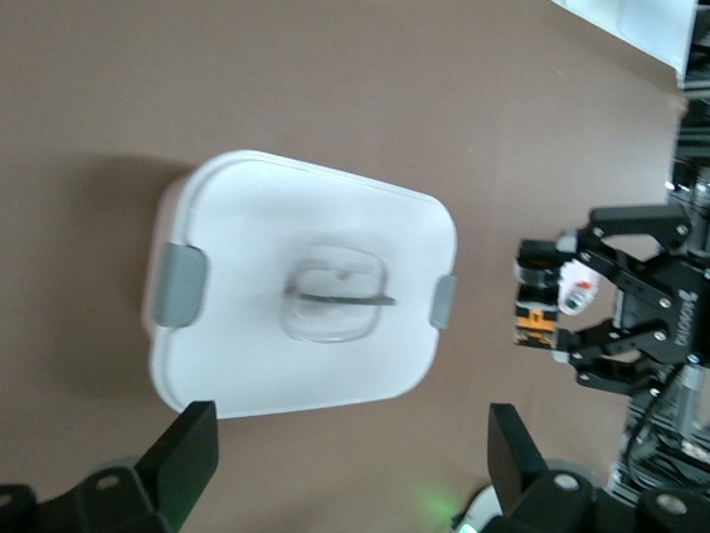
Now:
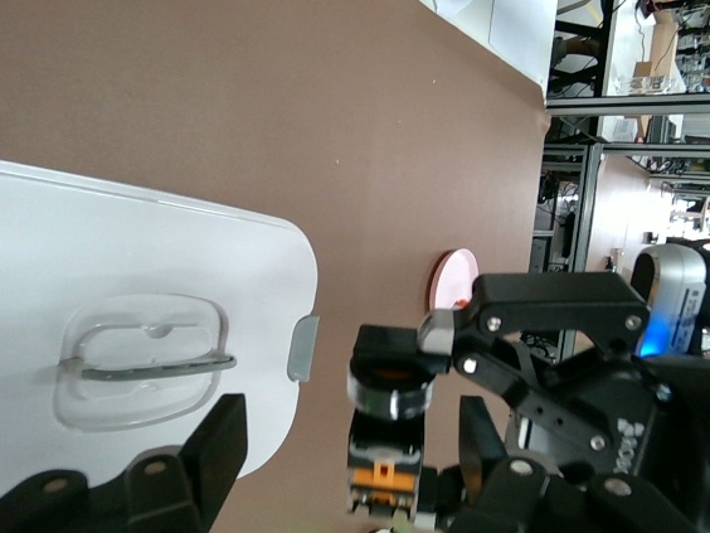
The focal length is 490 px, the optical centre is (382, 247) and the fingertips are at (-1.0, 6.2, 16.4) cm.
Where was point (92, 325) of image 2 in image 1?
[303, 266]
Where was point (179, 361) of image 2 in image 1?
[355, 296]
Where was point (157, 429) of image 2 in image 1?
[338, 347]
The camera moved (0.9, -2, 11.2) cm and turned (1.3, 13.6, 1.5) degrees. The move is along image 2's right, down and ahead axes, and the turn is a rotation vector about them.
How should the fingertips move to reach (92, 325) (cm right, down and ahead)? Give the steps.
Match in image 1: (303, 266)
Lens distortion: small
Corrected for the turn = (303, 266) rotated by (-1.3, -13.6, -1.5) degrees = (177, 283)
Shift in x = 177 − 92 = 85 px
Pixels from centre = 177 − 382 = -205 px
Depth = (focal length × move right − pixels from centre × move ahead) ÷ shift = (490 × 0.9 − (-205) × 11.2) ÷ 85 = (441 − (-2296)) ÷ 85 = 2737 ÷ 85 = 32.2 cm
Right of the camera ≈ -19.3 cm
Down from the camera ≈ 5.2 cm
From the fingertips = (right, down, depth) − fingertips = (-19.3, 5.2, 32.2) − (-1.0, 6.2, 16.4) = (-18.3, -1.0, 15.8) cm
If I closed now, would that point be between the fingertips? no
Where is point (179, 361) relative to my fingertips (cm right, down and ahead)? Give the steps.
Match in image 1: (355, 296)
Lens distortion: small
Corrected for the turn = (355, 296) rotated by (-1.3, -13.6, -1.5) degrees = (236, 312)
Shift in x = 236 − 179 = 57 px
Pixels from centre = 236 − 382 = -146 px
Depth = (focal length × move right − pixels from centre × move ahead) ÷ shift = (490 × 0.9 − (-146) × 11.2) ÷ 57 = (441 − (-1635.2)) ÷ 57 = 2076.2 ÷ 57 = 36.4 cm
Right of the camera ≈ -15.3 cm
Down from the camera ≈ 8.5 cm
From the fingertips = (right, down, depth) − fingertips = (-15.3, 8.5, 36.4) − (-1.0, 6.2, 16.4) = (-14.3, 2.3, 20.0) cm
If I closed now, would that point be between the fingertips? no
